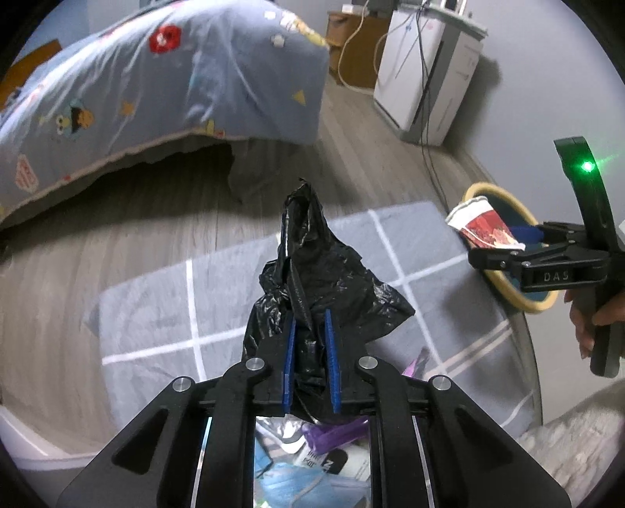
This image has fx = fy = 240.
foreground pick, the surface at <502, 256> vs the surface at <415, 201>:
The surface at <502, 256>
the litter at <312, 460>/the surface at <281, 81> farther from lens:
The surface at <281, 81>
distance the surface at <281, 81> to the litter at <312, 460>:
58.6 centimeters
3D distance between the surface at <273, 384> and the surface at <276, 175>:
68.0 centimeters
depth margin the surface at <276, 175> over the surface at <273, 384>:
60.9 centimeters
